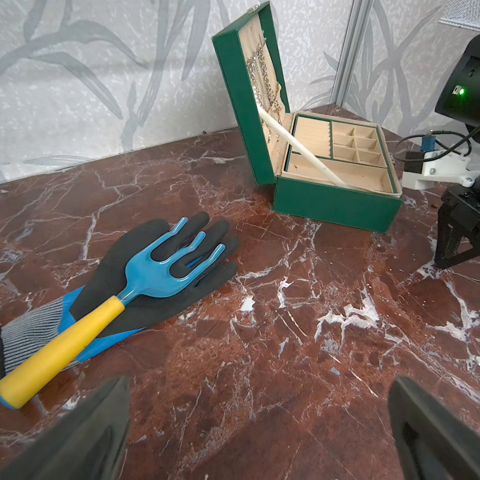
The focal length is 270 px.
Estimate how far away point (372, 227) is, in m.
0.388
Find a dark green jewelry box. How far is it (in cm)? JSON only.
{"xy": [347, 144], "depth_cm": 48.1}
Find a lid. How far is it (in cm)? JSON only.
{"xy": [248, 87], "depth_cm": 30.4}
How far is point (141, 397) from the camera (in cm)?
22.9
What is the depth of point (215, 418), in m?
0.223
